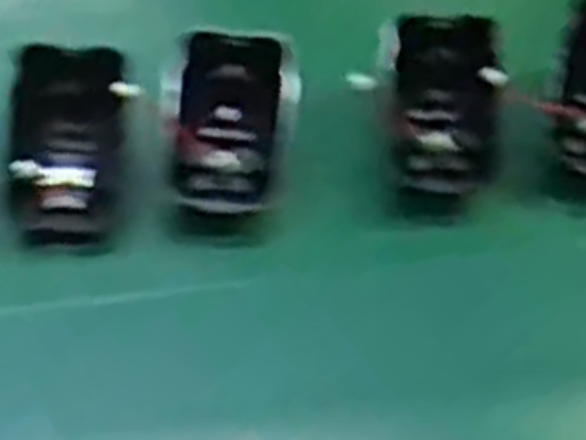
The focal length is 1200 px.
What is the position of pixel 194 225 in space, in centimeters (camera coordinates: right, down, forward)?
(-3.7, 0.2, 45.2)

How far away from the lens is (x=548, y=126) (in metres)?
0.460

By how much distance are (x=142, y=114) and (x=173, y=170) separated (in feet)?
0.076

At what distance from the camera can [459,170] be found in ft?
1.511

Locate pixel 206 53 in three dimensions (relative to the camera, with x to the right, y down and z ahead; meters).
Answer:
(-0.033, -0.064, 0.460)

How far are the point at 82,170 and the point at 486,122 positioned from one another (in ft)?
0.500

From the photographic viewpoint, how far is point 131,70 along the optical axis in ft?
1.459

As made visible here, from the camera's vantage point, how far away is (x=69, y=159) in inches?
17.67

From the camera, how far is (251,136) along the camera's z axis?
1.511 ft

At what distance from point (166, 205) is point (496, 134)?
12.6 centimetres

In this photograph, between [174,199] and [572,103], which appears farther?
[572,103]

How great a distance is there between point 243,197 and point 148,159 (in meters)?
0.038

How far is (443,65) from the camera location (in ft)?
1.513

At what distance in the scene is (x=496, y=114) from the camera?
17.92 inches

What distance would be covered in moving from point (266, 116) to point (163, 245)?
0.207ft

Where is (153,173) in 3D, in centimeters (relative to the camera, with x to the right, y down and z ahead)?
(-5.2, -1.7, 44.4)

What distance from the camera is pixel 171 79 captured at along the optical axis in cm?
44.7

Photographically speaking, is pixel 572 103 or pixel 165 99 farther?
pixel 572 103

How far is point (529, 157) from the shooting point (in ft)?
1.503

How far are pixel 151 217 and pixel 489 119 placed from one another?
13.2cm
